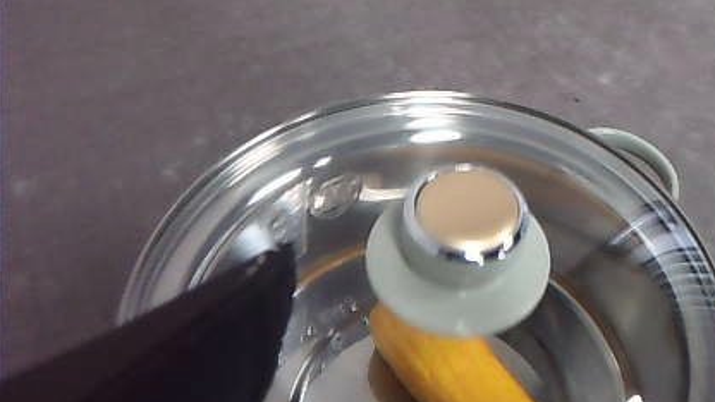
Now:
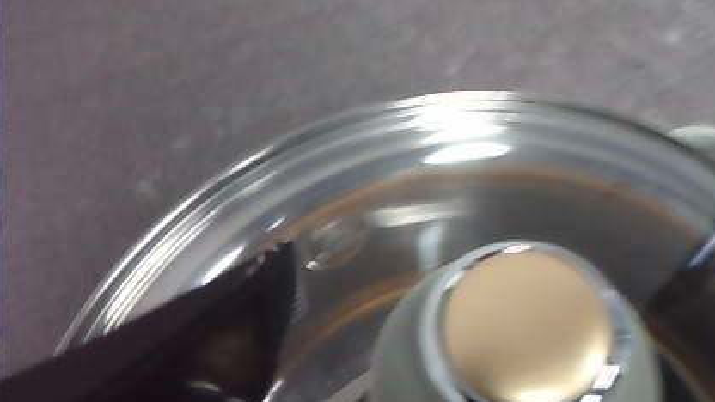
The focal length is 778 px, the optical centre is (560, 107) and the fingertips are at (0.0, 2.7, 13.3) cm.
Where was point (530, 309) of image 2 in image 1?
[472, 203]
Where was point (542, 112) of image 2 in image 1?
[492, 109]
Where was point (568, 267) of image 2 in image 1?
[496, 181]
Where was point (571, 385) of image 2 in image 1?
[493, 244]
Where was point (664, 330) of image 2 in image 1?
[575, 286]
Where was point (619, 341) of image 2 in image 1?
[524, 224]
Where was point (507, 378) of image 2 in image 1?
[457, 238]
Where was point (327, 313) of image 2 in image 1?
[322, 257]
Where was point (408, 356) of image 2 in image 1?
[395, 233]
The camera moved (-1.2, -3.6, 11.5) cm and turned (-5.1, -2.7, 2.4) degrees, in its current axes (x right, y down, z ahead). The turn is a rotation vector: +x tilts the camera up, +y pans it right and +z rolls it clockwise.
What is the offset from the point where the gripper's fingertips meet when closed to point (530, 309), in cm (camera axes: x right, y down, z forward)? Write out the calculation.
Same point in image 1: (472, 203)
Lens distortion: small
With the camera's turn undone = (472, 203) rotated by (5.1, 2.7, -2.4) degrees = (512, 136)
Shift in y = 136 - 309 = -173 px
Pixels from centre = 136 - 107 = 29 px
Depth = (focal length * move down - pixels from centre * move ahead) / shift = (778 * (-3.6) - 29 * 11.5) / (-173) = (-2800.8 - 333.5) / (-173) = -3134.3 / (-173) = 18.1 cm
Right of the camera = (x - centre x) * depth / focal length = (530 - 560) * 18.1 / 778 = -0.7 cm
Down from the camera = (y - centre y) * depth / focal length = (309 - 107) * 18.1 / 778 = 4.7 cm
From the fingertips = (right, down, depth) - fingertips = (-0.7, 4.7, 18.1) - (0.0, 2.7, 13.3) = (-0.7, 2.0, 4.8) cm
Between the fingers? no
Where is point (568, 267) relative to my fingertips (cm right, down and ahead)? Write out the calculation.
Same point in image 1: (496, 181)
Lens distortion: small
With the camera's turn undone = (496, 181) rotated by (5.1, 2.7, -2.4) degrees = (535, 113)
Shift in y = 113 - 267 = -154 px
Pixels from centre = 113 - 107 = 6 px
Depth = (focal length * move down - pixels from centre * move ahead) / shift = (778 * (-3.6) - 6 * 11.5) / (-154) = (-2800.8 - 69) / (-154) = -2869.8 / (-154) = 18.6 cm
Right of the camera = (x - centre x) * depth / focal length = (568 - 560) * 18.6 / 778 = 0.2 cm
Down from the camera = (y - centre y) * depth / focal length = (267 - 107) * 18.6 / 778 = 3.8 cm
From the fingertips = (right, down, depth) - fingertips = (0.2, 3.8, 18.6) - (0.0, 2.7, 13.3) = (0.2, 1.1, 5.3) cm
Between the fingers? no
